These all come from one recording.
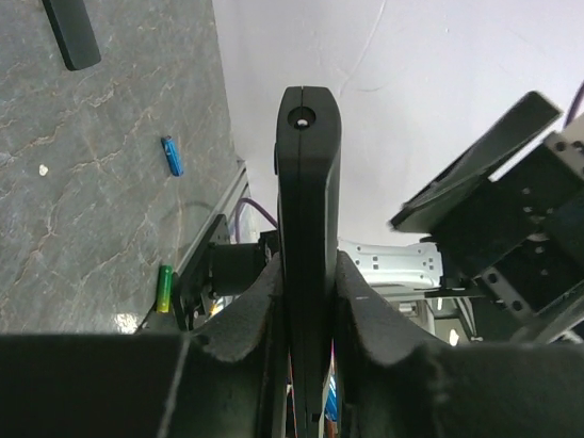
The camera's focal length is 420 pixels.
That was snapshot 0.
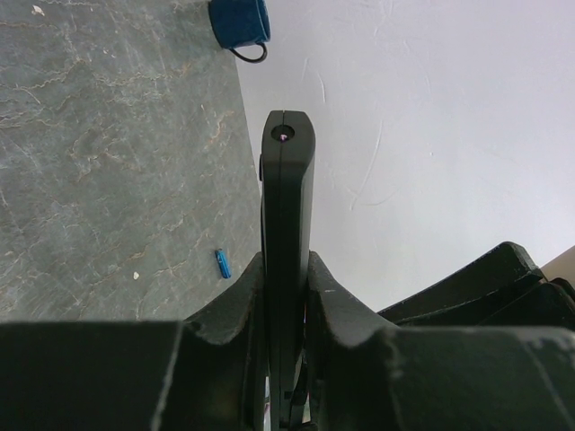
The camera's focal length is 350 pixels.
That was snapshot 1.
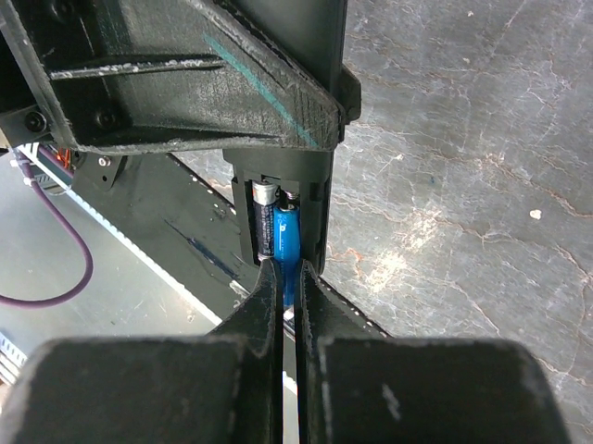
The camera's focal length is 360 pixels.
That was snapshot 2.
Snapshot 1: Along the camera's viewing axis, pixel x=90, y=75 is 276 millimeters out.
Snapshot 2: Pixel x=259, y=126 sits 101 millimeters from the camera.
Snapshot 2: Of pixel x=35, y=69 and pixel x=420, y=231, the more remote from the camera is pixel x=420, y=231.
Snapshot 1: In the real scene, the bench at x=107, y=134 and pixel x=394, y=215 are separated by 608 millimeters, point to point.
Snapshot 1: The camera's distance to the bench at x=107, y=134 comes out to 287 millimeters.
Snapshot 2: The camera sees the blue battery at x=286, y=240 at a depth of 136 millimeters.
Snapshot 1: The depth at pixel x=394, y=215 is 763 millimeters.
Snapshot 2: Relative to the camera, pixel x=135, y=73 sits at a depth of 105 millimeters.
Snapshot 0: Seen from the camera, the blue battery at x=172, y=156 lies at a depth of 424 millimeters.
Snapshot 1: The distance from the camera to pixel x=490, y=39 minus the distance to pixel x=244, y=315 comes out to 594 millimeters.
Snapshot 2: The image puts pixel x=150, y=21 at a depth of 95 millimeters.
